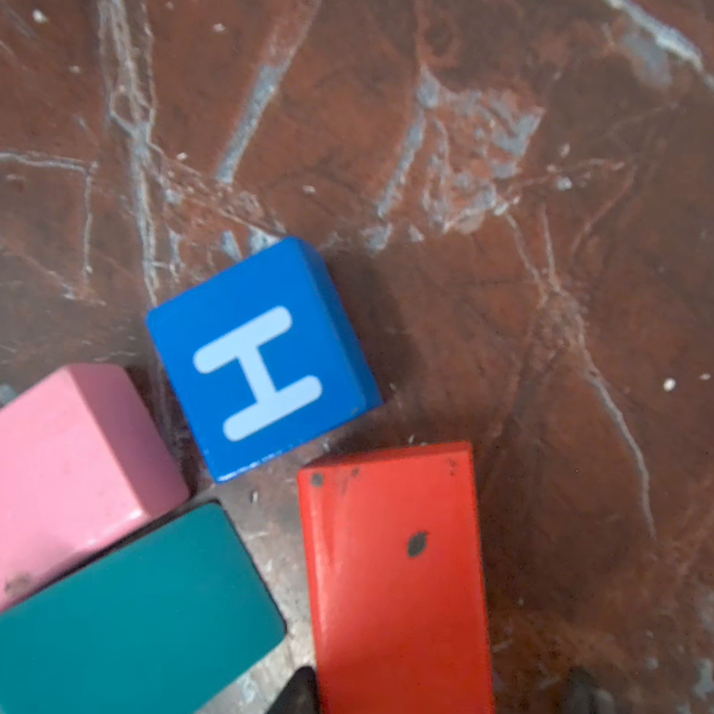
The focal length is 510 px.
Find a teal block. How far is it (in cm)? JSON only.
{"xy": [100, 661], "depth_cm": 8.3}
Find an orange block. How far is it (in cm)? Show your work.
Location: (388, 506)
Opposite edges: (317, 654), (487, 637)
Apparent span = √((487 − 317)² + (654 − 637)²) = 171 px
Physical span ≈ 2.9 cm
Distance = focal length × physical span ÷ apparent span = 510 × 2.9 ÷ 171 = 8.6 cm
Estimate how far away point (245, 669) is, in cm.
9.5
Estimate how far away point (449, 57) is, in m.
0.095
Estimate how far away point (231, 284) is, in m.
0.085
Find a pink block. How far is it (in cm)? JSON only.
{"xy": [60, 475], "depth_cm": 8.9}
